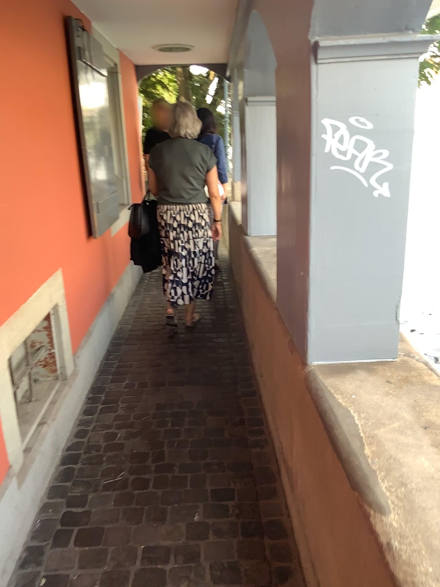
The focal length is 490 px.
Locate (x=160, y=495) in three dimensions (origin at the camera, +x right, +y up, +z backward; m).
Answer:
(-0.24, -0.86, -2.02)

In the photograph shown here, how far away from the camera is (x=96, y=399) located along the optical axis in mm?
2785

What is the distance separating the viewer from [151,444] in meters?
2.35

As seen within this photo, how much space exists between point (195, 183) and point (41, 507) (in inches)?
86.9

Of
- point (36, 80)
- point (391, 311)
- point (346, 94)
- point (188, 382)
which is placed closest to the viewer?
point (346, 94)

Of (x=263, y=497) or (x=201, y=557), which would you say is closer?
(x=201, y=557)

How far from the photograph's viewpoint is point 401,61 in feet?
4.23

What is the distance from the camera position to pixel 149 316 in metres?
3.98

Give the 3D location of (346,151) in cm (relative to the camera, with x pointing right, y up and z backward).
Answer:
(35, 37, -134)

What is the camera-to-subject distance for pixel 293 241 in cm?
162

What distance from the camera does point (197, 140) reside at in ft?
11.3

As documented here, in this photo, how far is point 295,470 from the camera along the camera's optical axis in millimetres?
1726

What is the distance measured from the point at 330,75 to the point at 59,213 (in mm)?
1619

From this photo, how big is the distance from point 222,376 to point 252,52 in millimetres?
2008

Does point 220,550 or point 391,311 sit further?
point 220,550

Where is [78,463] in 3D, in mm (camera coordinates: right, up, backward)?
(-644, -804, -2227)

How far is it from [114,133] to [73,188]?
1976mm

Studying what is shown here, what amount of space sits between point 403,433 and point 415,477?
0.53 ft

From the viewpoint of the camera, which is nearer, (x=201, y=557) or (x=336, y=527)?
(x=336, y=527)

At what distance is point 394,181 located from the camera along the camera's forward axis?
1.37 meters

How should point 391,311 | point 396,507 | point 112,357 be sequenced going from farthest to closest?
point 112,357, point 391,311, point 396,507

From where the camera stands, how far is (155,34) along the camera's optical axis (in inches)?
149

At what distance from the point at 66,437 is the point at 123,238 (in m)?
2.26
